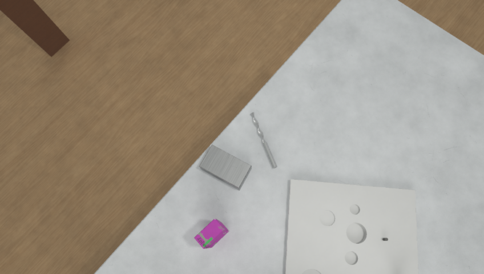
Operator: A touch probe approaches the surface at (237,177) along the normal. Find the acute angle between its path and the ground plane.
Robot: Roughly 90 degrees.
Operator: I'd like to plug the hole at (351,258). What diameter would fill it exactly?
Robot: Roughly 2 centimetres.
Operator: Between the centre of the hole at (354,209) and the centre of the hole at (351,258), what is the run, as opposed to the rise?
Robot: Roughly 7 centimetres.
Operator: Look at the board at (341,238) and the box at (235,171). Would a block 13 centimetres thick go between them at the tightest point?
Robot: No.
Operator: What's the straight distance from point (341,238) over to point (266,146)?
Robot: Roughly 18 centimetres.
